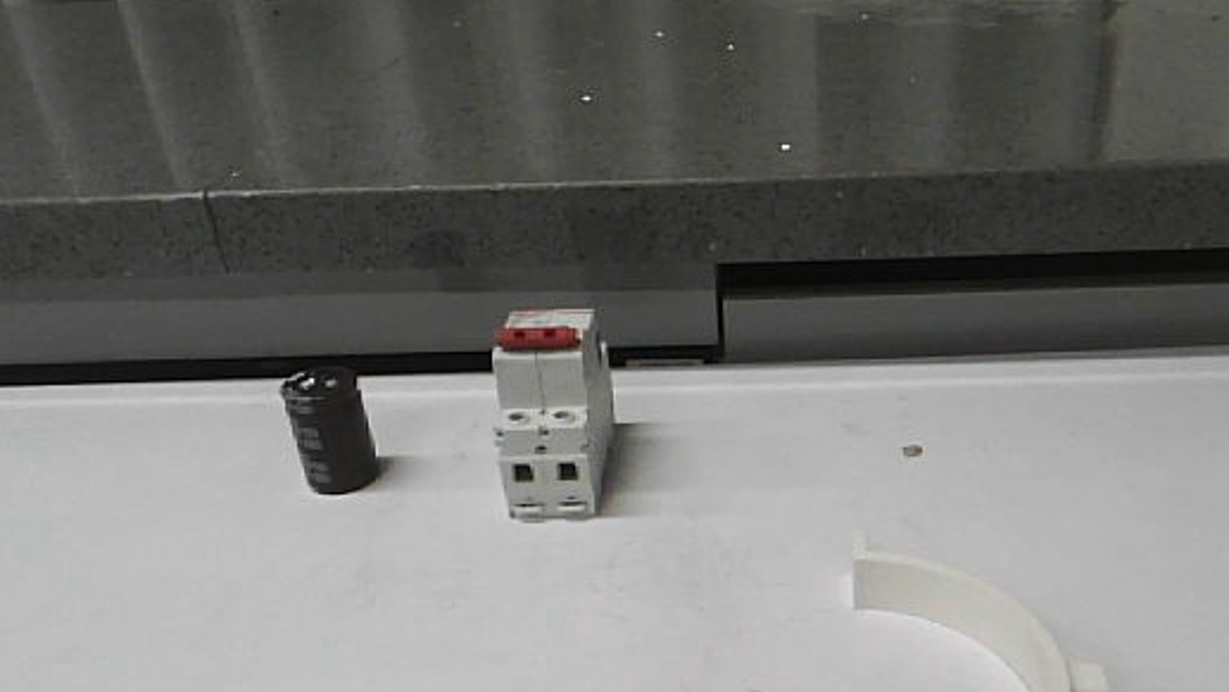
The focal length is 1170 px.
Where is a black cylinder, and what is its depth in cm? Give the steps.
Pixel: (322, 398)
Edge pixels: (314, 370), (349, 491)
Size in the image = √((349 − 314)² + (491 − 370)²) = 126 px
Actual size ≈ 5.2 cm
Depth = focal length × actual size / size in the image = 1170 × 5.2 / 126 = 48.3 cm
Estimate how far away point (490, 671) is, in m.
0.393
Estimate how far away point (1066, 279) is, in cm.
57.3
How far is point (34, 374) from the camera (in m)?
0.600
